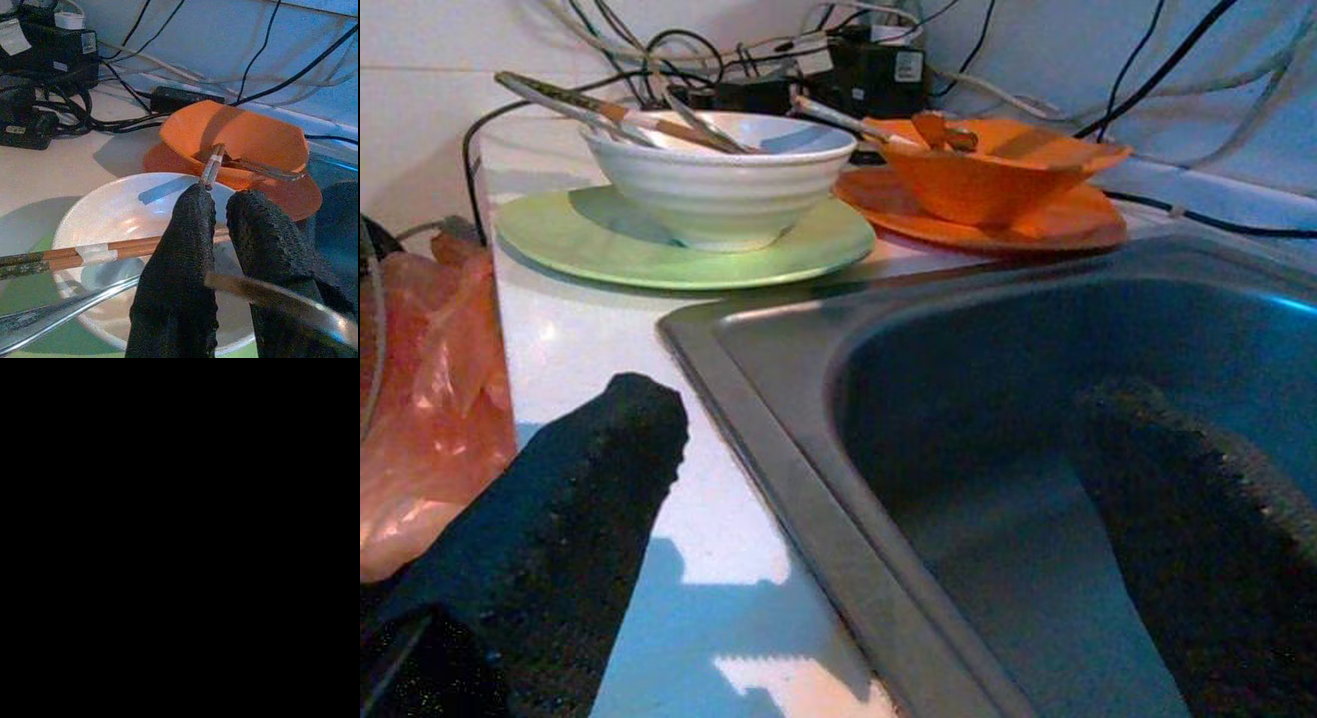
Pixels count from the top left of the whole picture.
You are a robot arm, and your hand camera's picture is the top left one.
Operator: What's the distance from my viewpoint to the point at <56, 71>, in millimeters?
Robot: 540 mm
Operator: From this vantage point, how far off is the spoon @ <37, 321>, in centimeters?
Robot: 13.7 cm
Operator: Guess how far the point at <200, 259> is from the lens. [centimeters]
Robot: 6.4 cm
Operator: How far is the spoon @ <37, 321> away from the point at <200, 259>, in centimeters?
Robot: 11.0 cm
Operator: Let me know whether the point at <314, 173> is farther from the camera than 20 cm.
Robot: Yes
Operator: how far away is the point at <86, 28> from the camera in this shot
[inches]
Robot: 23.3 in
